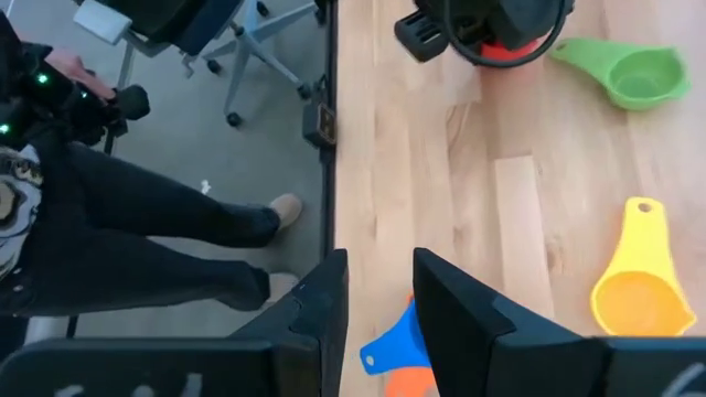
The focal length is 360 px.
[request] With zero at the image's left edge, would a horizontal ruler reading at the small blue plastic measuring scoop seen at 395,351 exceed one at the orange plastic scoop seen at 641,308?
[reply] no
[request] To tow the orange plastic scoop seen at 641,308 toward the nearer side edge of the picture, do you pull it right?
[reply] yes
